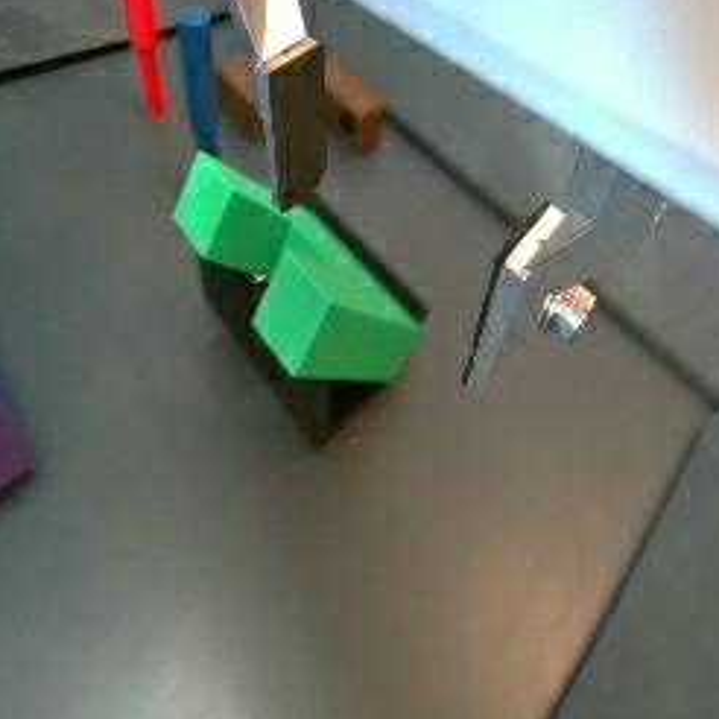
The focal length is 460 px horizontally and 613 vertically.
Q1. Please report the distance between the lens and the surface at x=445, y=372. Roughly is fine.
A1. The surface at x=445, y=372 lies at roughly 30cm from the camera.

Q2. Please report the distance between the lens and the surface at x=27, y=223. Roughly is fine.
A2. The surface at x=27, y=223 lies at roughly 32cm from the camera.

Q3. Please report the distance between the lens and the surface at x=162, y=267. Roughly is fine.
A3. The surface at x=162, y=267 lies at roughly 31cm from the camera.

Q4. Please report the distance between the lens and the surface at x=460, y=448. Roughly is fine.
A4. The surface at x=460, y=448 lies at roughly 27cm from the camera.

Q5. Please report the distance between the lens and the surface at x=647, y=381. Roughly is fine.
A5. The surface at x=647, y=381 lies at roughly 32cm from the camera.

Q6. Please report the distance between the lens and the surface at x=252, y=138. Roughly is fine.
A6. The surface at x=252, y=138 lies at roughly 40cm from the camera.

